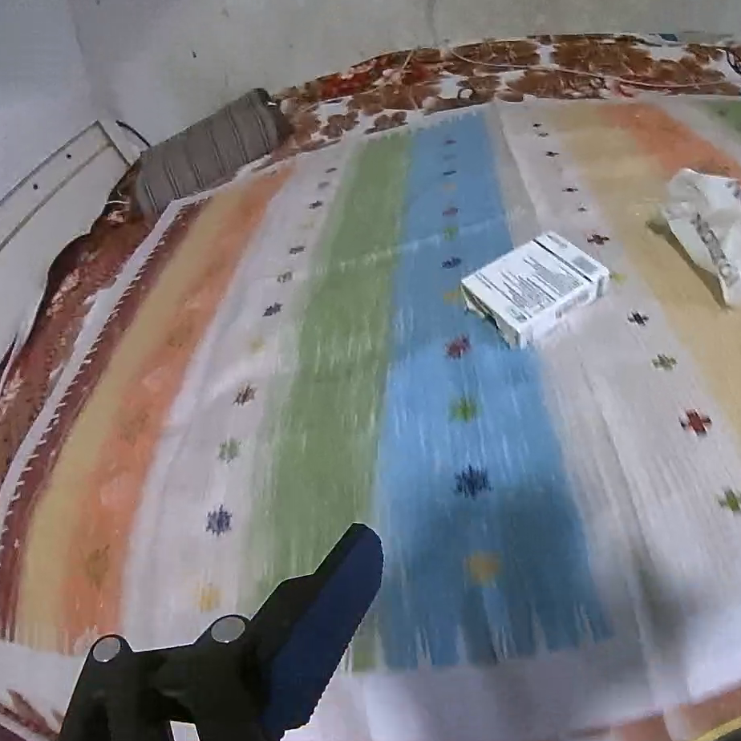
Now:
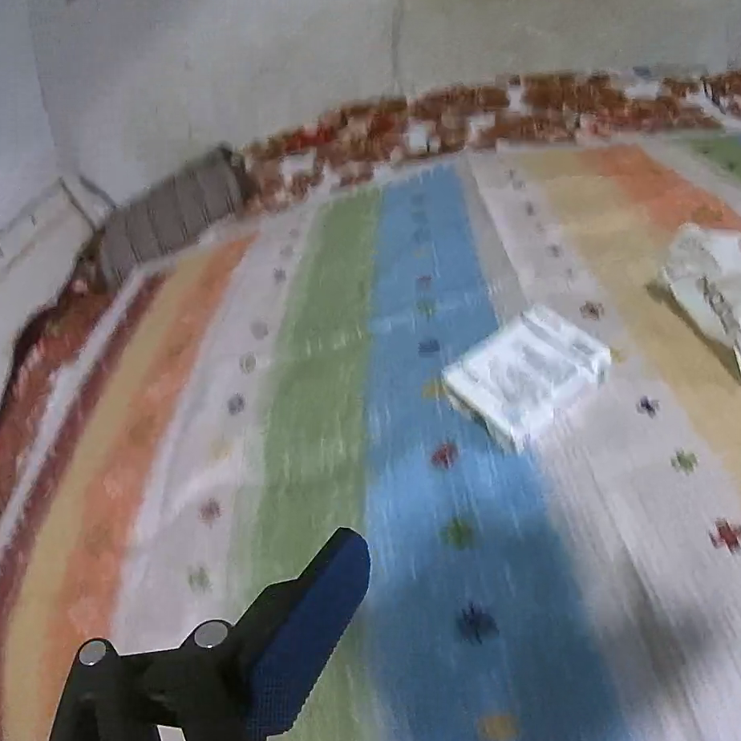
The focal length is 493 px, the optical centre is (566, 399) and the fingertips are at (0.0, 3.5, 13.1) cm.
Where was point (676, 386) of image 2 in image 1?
[665, 304]
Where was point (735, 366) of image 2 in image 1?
[720, 292]
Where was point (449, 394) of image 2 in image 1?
[466, 297]
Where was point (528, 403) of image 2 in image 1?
[534, 307]
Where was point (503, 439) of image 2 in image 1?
[509, 335]
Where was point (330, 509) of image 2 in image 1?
[353, 389]
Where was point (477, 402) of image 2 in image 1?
[489, 304]
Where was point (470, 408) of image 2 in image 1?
[483, 309]
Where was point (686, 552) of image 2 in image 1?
[658, 433]
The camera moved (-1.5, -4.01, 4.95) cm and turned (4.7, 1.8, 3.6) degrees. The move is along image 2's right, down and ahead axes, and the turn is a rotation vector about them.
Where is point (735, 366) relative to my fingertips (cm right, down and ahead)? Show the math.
Same point in image 1: (720, 292)
Lens distortion: too large to triangulate
Depth by eye ≈ 35.9 cm
Right of the camera ≈ 12.9 cm
Down from the camera ≈ -2.5 cm
From the fingertips = (right, down, depth) - fingertips = (12.9, -2.5, 35.9) - (0.0, 3.5, 13.1) = (12.9, -6.0, 22.8) cm
If I closed now, would that point be between the fingertips? no
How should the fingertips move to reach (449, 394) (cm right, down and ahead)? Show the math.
Same point in image 1: (466, 297)
Lens distortion: small
Without the rotation = (466, 297) rotated by (-4.7, -1.8, -3.6) degrees = (446, 345)
Disparity in y = 345 - 394 = -49 px
Pixels from centre = 345 - 399 = -54 px
Depth = (focal length · move down - pixels from centre · move ahead) / disparity = (493 · (-4.01) - (-54) · 4.95) / (-49) = (-1976.93 - (-267.3)) / (-49) = -1709.63 / (-49) = 34.9 cm
Right of the camera ≈ -8.5 cm
Down from the camera ≈ -0.4 cm
From the fingertips = (right, down, depth) - fingertips = (-8.5, -0.4, 34.9) - (0.0, 3.5, 13.1) = (-8.5, -3.9, 21.8) cm
If I closed now, would that point be between the fingertips? no
